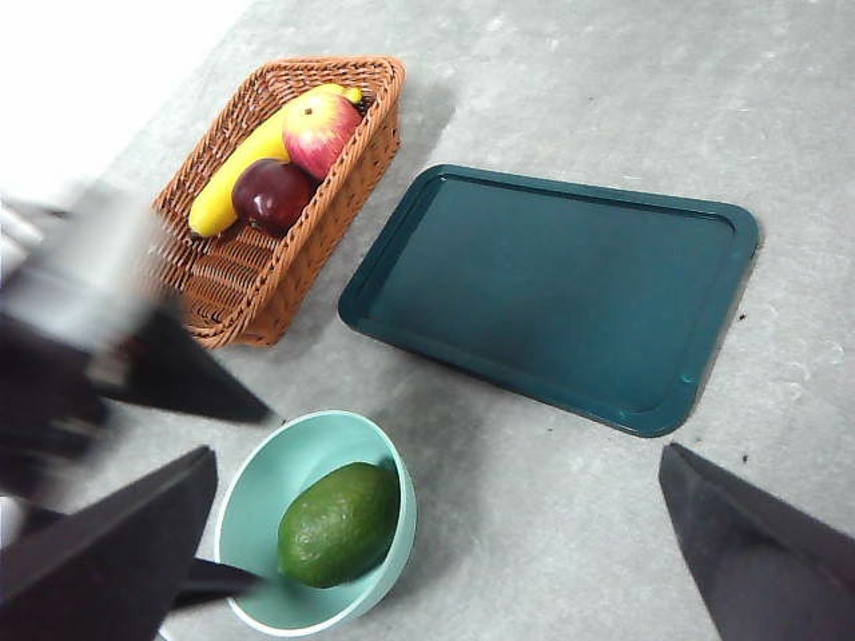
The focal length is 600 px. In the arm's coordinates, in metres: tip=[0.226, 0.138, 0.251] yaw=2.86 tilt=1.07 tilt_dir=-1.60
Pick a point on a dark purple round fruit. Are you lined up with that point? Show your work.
Dark purple round fruit: pixel (273, 194)
Spot straight below the gripper: below the image
Gap right in the image: about -0.213 m
Gap up in the image: about 0.327 m
Image right, in the arm's axes = (cos(yaw), sin(yaw)) = (cos(2.86), sin(2.86)) = (-0.961, 0.278)
Image up, in the arm's axes = (-sin(yaw), cos(yaw)) = (-0.278, -0.961)
Move = gap right * image right + gap up * image up = -0.213 * (-0.961, 0.278) + 0.327 * (-0.278, -0.961) = (0.114, -0.373) m
New position = tip + move = (0.226, 0.138) + (0.114, -0.373) = (0.340, -0.235) m
Distance to move = sqrt(0.114^2 + (-0.373)^2) = 0.390 m
Lined up (within 0.02 m)? 0.390 >= 0.02, so no
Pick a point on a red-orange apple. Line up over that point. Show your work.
Red-orange apple: pixel (322, 131)
Spot straight below the gripper: below the image
Gap right in the image: about -0.165 m
Gap up in the image: about 0.369 m
Image right, in the arm's axes = (cos(yaw), sin(yaw)) = (cos(2.86), sin(2.86)) = (-0.961, 0.278)
Image up, in the arm's axes = (-sin(yaw), cos(yaw)) = (-0.278, -0.961)
Move = gap right * image right + gap up * image up = -0.165 * (-0.961, 0.278) + 0.369 * (-0.278, -0.961) = (0.056, -0.400) m
New position = tip + move = (0.226, 0.138) + (0.056, -0.400) = (0.282, -0.262) m
Distance to move = sqrt(0.056^2 + (-0.400)^2) = 0.404 m
Lined up to begin with (within 0.02 m)? 0.404 >= 0.02, so no
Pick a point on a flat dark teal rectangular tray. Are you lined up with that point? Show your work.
Flat dark teal rectangular tray: pixel (563, 289)
Spot straight below the gripper: below the image
Gap right in the image: about -0.005 m
Gap up in the image: about 0.209 m
Image right, in the arm's axes = (cos(yaw), sin(yaw)) = (cos(2.86), sin(2.86)) = (-0.961, 0.278)
Image up, in the arm's axes = (-sin(yaw), cos(yaw)) = (-0.278, -0.961)
Move = gap right * image right + gap up * image up = -0.005 * (-0.961, 0.278) + 0.209 * (-0.278, -0.961) = (-0.053, -0.202) m
New position = tip + move = (0.226, 0.138) + (-0.053, -0.202) = (0.173, -0.064) m
Distance to move = sqrt((-0.053)^2 + (-0.202)^2) = 0.209 m
Lined up (within 0.02 m)? 0.209 >= 0.02, so no
